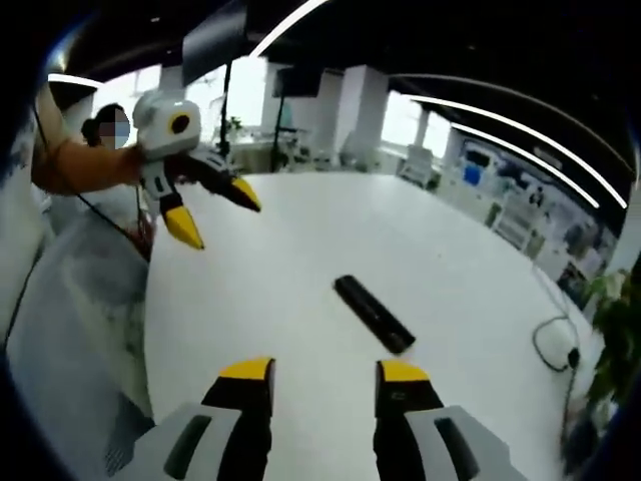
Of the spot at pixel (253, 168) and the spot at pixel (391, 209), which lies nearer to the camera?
The spot at pixel (391, 209)
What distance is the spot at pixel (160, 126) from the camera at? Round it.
0.14 m
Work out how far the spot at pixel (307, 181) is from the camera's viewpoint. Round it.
0.79 m
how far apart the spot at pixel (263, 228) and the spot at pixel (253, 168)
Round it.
1.90 m
